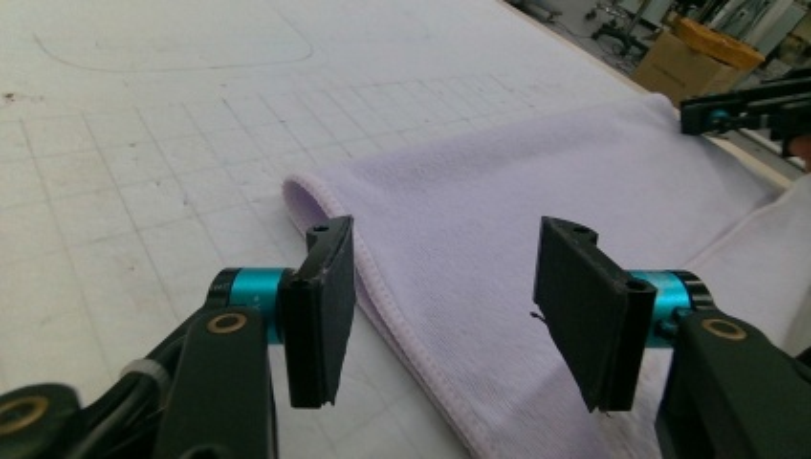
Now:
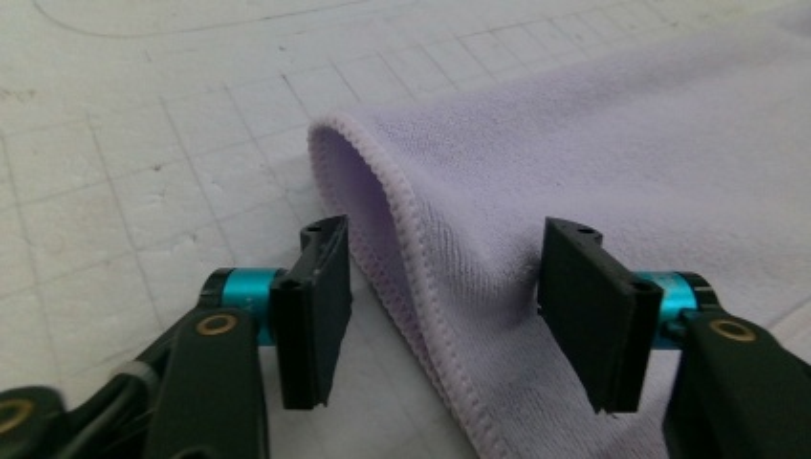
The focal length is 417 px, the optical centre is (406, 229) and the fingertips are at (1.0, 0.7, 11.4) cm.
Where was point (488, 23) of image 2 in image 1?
[374, 80]
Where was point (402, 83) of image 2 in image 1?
[310, 110]
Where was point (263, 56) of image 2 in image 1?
[209, 88]
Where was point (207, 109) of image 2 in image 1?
[169, 116]
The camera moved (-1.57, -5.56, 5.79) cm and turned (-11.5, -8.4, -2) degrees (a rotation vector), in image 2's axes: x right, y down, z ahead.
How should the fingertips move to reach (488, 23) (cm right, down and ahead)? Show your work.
Same point in image 1: (374, 80)
Lens distortion: small
Without the rotation = (374, 80) rotated by (11.5, 8.4, 2) degrees = (443, -23)
Disparity in y = -23 - 23 = -46 px
Pixels from centre = -23 - 229 = -252 px
Depth = (focal length * move down - pixels from centre * move ahead) / disparity = (417 * (-5.56) - (-252) * 5.79) / (-46) = (-2318.52 - (-1459.08)) / (-46) = -859.44 / (-46) = 18.7 cm
Right of the camera = (x - centre x) * depth / focal length = (488 - 406) * 18.7 / 417 = 3.7 cm
Down from the camera = (y - centre y) * depth / focal length = (23 - 229) * 18.7 / 417 = -9.2 cm
Offset = (right, down, depth) - fingertips = (3.7, -9.2, 18.7) - (1.0, 0.7, 11.4) = (2.7, -9.9, 7.3) cm
Between the fingers? no
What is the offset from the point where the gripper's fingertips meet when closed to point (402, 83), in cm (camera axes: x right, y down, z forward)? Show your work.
Same point in image 1: (310, 110)
Lens distortion: small
Without the rotation = (310, 110) rotated by (11.5, 8.4, 2) degrees = (374, 14)
Disparity in y = 14 - 83 = -69 px
Pixels from centre = 14 - 229 = -215 px
Depth = (focal length * move down - pixels from centre * move ahead) / disparity = (417 * (-5.56) - (-215) * 5.79) / (-69) = (-2318.52 - (-1244.85)) / (-69) = -1073.67 / (-69) = 15.6 cm
Right of the camera = (x - centre x) * depth / focal length = (402 - 406) * 15.6 / 417 = -0.1 cm
Down from the camera = (y - centre y) * depth / focal length = (83 - 229) * 15.6 / 417 = -5.5 cm
Offset = (right, down, depth) - fingertips = (-0.1, -5.5, 15.6) - (1.0, 0.7, 11.4) = (-1.1, -6.2, 4.2) cm
Between the fingers? no
